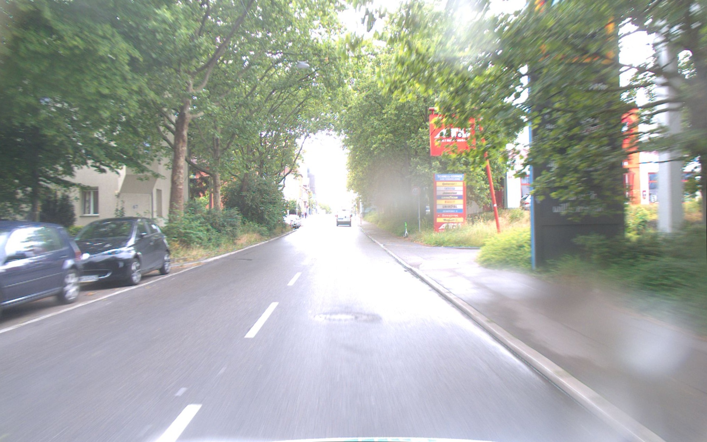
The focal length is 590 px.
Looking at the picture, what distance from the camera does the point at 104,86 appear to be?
1611cm

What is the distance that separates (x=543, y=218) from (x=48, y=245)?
11.0 metres

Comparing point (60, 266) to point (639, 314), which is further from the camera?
point (60, 266)

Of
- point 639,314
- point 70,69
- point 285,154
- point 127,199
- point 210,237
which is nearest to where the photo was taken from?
point 639,314

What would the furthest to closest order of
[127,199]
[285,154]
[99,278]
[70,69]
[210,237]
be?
[285,154], [127,199], [210,237], [70,69], [99,278]

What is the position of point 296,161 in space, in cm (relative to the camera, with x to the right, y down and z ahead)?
(-667, -566, 6293)

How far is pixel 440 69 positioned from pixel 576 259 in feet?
18.7

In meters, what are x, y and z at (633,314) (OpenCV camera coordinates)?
(3.97, 1.33, 8.61)

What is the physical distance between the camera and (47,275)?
32.0ft

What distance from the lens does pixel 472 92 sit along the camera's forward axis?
11.7m

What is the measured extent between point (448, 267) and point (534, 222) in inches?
120

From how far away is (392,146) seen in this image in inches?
1747

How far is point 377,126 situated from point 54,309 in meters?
34.5

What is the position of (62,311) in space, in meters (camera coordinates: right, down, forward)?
(-4.86, 1.47, 9.72)

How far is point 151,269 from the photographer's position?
14.7 meters

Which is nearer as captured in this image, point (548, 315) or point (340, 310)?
point (548, 315)

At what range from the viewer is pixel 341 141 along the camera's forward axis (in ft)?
194

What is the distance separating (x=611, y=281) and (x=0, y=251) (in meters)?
9.97

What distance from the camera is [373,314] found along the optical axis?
9.76 metres

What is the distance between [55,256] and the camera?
399 inches

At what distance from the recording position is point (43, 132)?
1663cm

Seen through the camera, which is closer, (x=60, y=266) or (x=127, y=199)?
(x=60, y=266)

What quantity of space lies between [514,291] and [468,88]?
3.85m
